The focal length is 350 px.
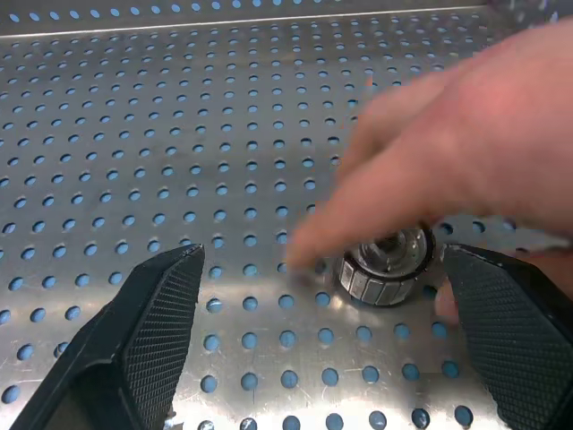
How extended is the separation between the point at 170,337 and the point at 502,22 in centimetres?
36.1

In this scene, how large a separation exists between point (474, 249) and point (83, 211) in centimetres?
18.9

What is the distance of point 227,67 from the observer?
0.268 meters

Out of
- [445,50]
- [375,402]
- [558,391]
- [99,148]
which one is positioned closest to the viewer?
[558,391]

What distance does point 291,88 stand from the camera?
0.820 ft

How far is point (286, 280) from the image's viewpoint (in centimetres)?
16.7

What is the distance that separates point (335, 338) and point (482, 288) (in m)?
0.080

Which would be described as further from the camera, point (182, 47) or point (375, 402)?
point (182, 47)

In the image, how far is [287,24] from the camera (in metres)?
0.299

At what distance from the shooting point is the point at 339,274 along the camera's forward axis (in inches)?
6.50

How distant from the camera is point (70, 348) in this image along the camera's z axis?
0.060 m

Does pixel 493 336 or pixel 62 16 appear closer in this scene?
pixel 493 336

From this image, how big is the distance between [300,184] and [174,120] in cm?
10.0

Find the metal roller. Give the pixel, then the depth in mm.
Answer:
(387, 265), 148 mm

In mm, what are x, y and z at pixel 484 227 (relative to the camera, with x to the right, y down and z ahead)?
(107, 6, 184)

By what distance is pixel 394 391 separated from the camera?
5.38 inches

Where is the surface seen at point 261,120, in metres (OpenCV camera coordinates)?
(-0.013, -0.062, 0.232)

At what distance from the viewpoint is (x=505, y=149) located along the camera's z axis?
0.073 m
